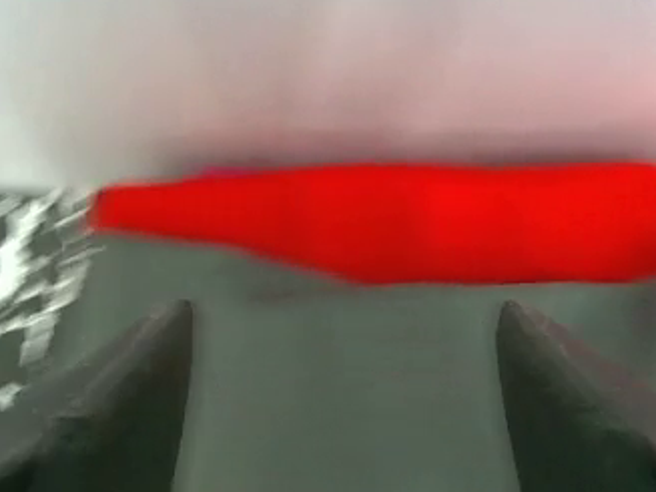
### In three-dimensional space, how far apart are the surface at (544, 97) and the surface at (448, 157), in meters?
0.049

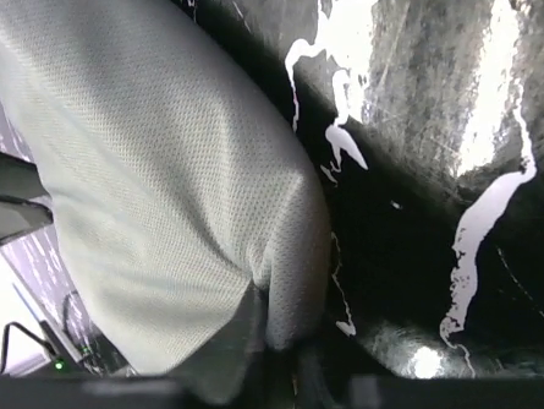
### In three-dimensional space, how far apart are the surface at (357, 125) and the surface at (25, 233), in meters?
0.247

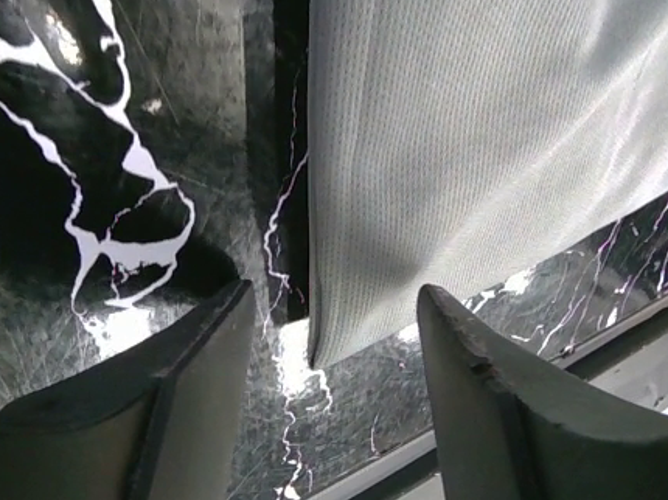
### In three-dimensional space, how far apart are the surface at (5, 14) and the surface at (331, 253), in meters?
0.077

